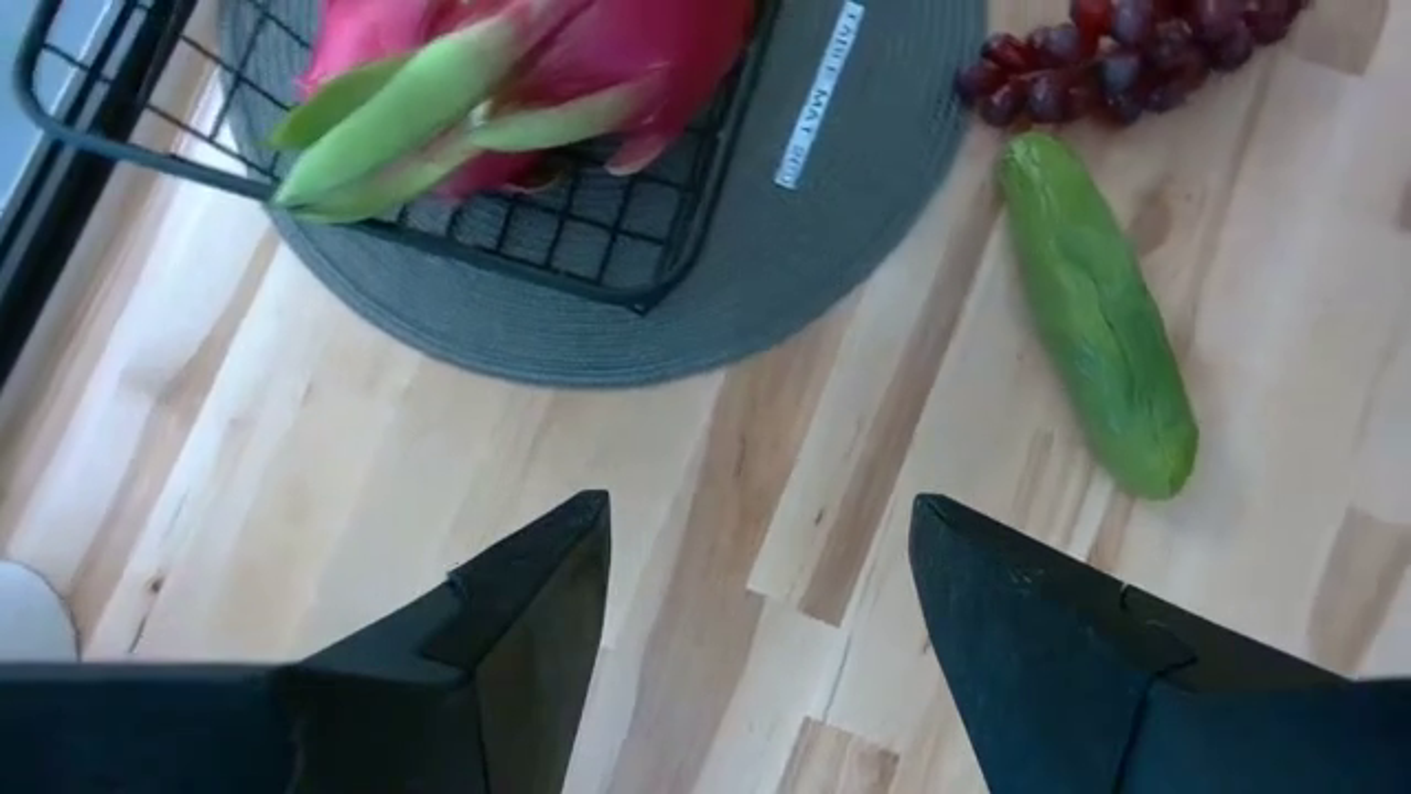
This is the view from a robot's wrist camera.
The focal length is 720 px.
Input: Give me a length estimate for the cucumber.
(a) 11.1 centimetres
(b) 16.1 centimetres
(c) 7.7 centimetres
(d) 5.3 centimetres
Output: b
